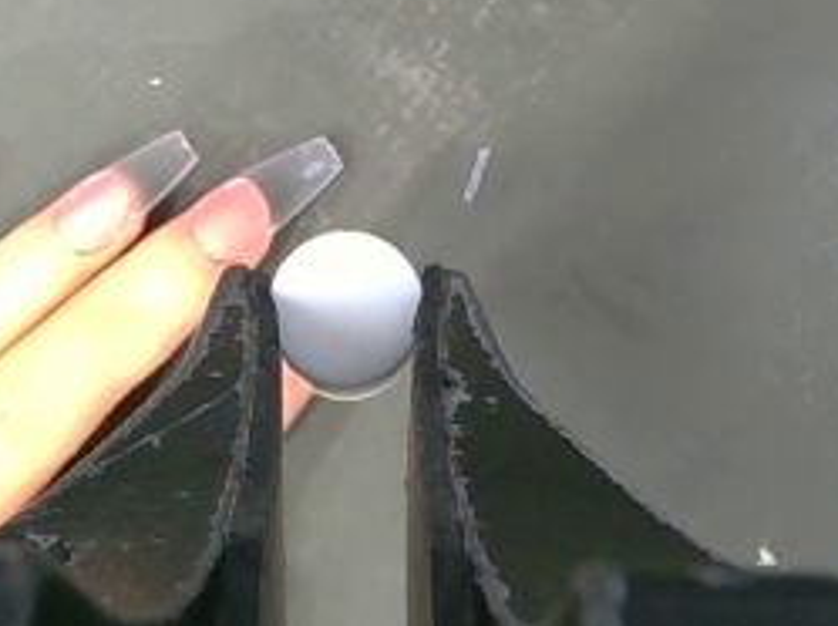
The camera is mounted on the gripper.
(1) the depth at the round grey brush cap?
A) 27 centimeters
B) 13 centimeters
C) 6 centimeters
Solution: B
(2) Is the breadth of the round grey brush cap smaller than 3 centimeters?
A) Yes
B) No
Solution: A
